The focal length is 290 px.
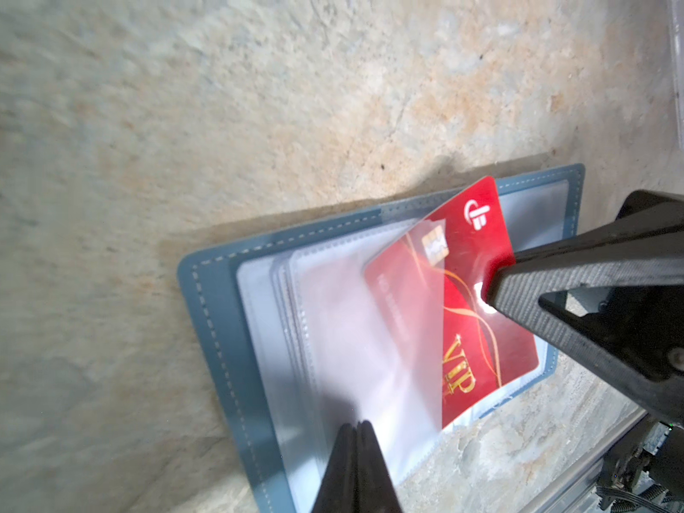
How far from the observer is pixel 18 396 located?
0.06 meters

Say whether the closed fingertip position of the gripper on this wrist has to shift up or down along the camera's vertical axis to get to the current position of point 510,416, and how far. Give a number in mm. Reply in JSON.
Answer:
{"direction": "down", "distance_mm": 36}

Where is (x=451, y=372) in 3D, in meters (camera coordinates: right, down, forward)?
(0.044, 0.044, 0.111)

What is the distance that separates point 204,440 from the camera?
0.273 ft

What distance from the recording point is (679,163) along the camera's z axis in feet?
0.64

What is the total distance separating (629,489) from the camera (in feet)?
0.92

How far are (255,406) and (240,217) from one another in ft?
0.17

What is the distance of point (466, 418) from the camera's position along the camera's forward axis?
125 millimetres

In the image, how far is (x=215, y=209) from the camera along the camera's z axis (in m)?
0.07

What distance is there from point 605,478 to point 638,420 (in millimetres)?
76

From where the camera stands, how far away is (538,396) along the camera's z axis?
177 mm

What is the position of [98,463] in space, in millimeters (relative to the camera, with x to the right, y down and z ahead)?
(-62, 49, 72)

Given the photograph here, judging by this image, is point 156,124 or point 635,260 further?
point 635,260

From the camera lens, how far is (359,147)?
0.284ft

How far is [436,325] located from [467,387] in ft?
0.12

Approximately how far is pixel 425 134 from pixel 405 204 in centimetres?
2.3

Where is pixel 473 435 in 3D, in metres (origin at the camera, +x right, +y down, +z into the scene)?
(0.073, 0.094, 0.151)

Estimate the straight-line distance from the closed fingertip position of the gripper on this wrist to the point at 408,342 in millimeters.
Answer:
35

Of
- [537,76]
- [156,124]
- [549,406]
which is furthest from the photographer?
[549,406]

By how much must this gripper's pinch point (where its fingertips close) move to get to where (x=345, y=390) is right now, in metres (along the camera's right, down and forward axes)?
(-0.002, -0.014, 0.003)

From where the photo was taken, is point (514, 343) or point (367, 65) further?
point (514, 343)

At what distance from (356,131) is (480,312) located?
3.07 inches

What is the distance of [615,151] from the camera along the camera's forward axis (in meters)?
0.15

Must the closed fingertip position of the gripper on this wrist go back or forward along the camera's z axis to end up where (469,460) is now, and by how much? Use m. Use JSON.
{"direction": "forward", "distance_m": 0.064}

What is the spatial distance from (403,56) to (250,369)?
9.6cm

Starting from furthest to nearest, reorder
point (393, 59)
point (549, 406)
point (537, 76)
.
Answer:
point (549, 406)
point (537, 76)
point (393, 59)
